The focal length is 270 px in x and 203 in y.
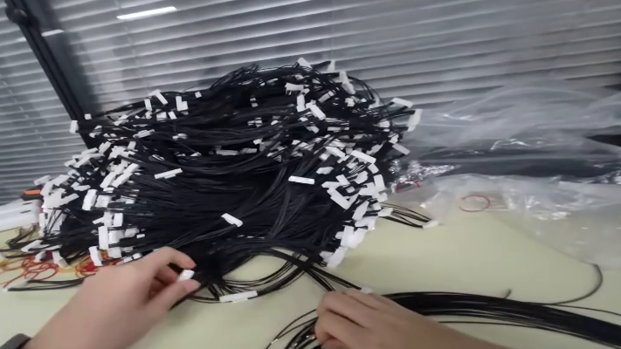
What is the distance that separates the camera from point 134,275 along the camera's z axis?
152 mm

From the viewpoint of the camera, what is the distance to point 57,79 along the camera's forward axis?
50.6 cm

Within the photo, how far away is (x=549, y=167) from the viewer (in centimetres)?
51.8

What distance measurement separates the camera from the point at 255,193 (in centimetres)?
35.9

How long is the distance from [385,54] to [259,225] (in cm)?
50.1

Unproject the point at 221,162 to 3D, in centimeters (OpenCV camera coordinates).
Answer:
(-12.7, -2.5, 38.5)

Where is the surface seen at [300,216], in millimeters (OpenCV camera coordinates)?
(-14, 73, 361)

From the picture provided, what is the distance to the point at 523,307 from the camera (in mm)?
269

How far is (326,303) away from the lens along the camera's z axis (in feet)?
0.694

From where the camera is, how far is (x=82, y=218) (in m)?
0.343

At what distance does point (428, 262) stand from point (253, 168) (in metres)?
0.254

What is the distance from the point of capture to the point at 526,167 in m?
0.515

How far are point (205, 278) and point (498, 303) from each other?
0.287 m

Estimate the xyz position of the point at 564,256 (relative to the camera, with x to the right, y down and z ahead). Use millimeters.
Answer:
(272, 126, 362)

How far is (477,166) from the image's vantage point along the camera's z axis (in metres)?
0.503

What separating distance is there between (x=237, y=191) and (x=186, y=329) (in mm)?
220

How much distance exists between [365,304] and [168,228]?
0.231 metres
